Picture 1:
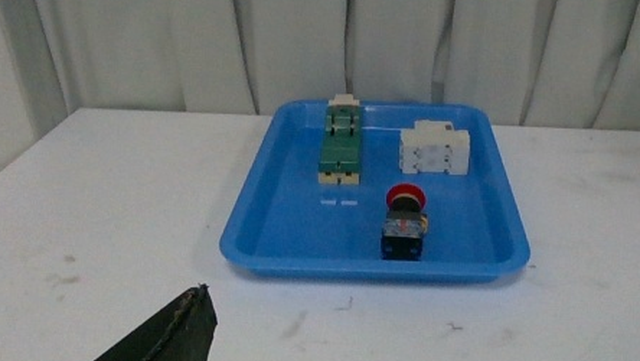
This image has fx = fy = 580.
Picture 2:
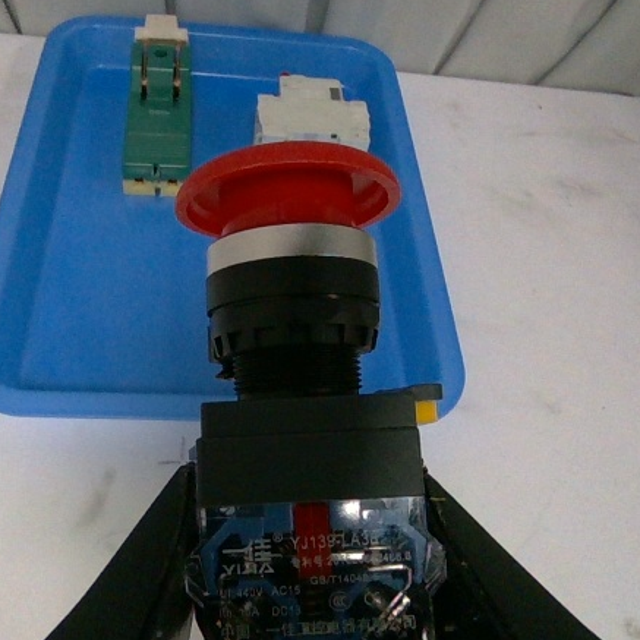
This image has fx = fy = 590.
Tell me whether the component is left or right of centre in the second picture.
left
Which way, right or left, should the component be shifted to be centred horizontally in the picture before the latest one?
left
